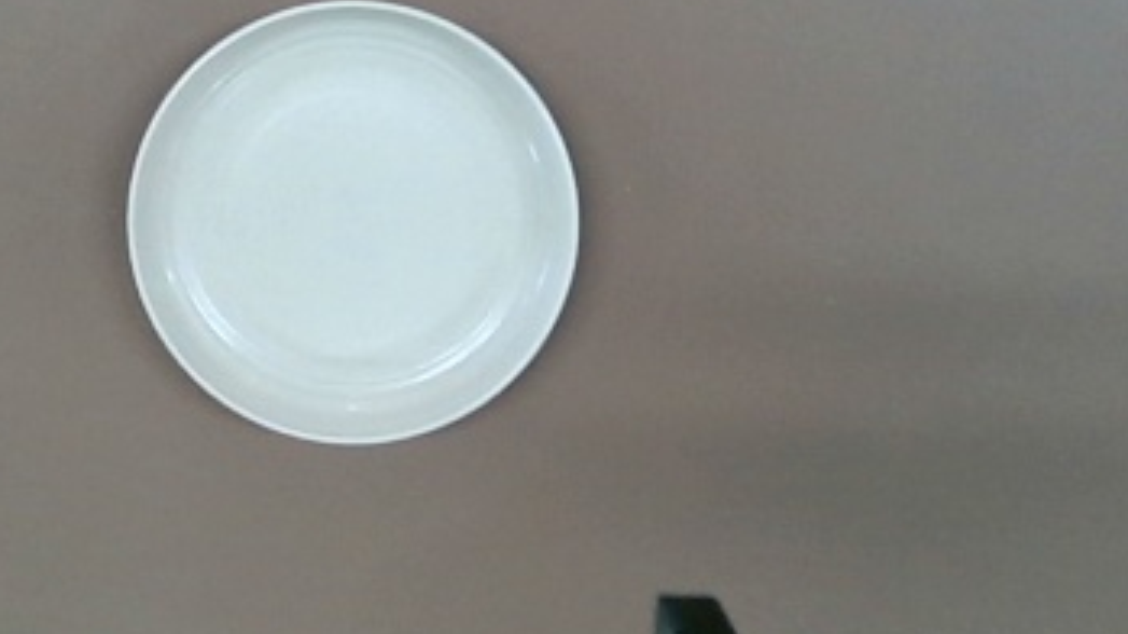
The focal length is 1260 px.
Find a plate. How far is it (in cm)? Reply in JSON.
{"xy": [353, 202], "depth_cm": 57.0}
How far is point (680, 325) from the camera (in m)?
0.58
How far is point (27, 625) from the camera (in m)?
0.61
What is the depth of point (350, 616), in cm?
60.4
